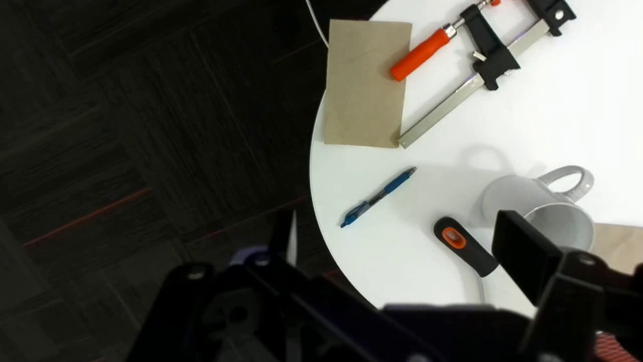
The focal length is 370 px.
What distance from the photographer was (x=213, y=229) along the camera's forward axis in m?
1.426

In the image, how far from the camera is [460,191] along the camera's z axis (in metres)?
0.536

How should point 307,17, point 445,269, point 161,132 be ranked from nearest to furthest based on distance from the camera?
point 445,269 → point 307,17 → point 161,132

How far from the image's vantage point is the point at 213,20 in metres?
1.163

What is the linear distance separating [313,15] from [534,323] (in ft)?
3.870

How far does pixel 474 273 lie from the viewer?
22.65 inches

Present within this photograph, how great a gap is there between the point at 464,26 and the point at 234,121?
0.939 metres

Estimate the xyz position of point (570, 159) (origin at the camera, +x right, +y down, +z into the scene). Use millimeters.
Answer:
(341, -32, 511)

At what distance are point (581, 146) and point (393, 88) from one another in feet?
0.884

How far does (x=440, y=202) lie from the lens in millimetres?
544

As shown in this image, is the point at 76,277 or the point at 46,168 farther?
the point at 76,277

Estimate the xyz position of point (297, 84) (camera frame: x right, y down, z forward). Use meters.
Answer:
(-0.090, -0.322, 1.214)

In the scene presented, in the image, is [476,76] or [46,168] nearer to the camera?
[476,76]

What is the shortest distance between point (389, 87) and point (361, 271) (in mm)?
287

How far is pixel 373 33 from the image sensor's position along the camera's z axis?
0.474m

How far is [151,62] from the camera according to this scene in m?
1.216

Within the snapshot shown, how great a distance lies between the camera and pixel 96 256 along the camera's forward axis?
151.9 centimetres

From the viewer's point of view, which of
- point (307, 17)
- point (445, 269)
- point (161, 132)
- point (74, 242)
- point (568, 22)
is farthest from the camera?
point (74, 242)

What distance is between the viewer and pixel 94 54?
4.006ft

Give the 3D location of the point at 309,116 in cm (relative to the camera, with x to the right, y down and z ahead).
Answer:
(-5.2, -22.3, 124.6)

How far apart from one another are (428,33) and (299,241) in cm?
105.7

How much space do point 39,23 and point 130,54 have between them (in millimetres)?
303
